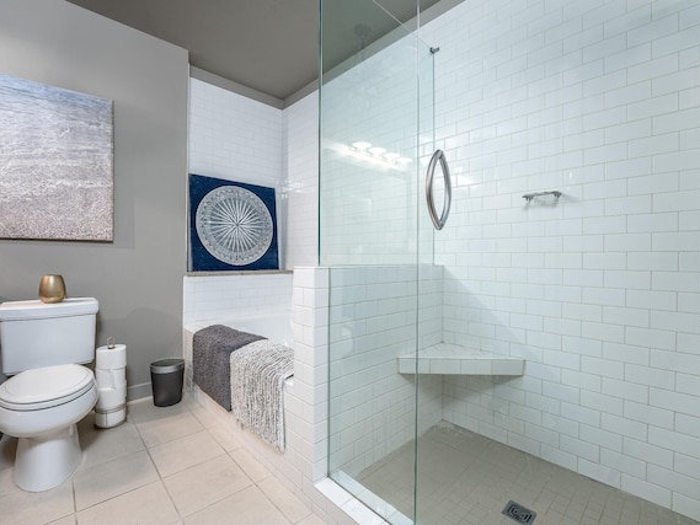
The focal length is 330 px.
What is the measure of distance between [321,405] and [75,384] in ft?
3.92

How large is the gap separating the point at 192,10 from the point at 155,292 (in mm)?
2009

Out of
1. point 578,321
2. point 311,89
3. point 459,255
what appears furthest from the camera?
point 311,89

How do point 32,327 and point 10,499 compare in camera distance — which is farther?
point 32,327

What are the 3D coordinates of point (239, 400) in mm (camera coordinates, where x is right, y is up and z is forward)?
(-604, -749, 1800)

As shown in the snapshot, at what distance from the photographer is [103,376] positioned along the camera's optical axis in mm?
2028

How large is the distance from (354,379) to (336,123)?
48.1 inches

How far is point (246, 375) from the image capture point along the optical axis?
68.8 inches

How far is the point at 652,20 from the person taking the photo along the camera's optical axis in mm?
1481

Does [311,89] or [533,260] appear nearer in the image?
[533,260]

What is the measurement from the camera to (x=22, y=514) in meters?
1.34

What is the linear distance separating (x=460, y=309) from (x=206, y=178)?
2.33 m

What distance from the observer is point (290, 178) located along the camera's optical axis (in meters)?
3.40

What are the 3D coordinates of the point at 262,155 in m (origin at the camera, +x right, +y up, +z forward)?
(-0.88, 1.07, 3.32)

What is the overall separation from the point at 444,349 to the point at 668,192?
1.29m

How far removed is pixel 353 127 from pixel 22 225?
2.07 meters

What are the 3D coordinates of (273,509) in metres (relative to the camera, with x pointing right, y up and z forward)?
(-0.33, -1.06, 1.42)

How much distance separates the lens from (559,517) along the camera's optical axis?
138cm

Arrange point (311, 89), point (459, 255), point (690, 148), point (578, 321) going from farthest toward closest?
point (311, 89) > point (459, 255) > point (578, 321) > point (690, 148)

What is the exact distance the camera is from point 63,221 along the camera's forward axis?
210 cm

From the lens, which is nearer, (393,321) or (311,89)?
(393,321)

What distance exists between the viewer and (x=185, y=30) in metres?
2.44

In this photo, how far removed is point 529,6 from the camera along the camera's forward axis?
1.86 m
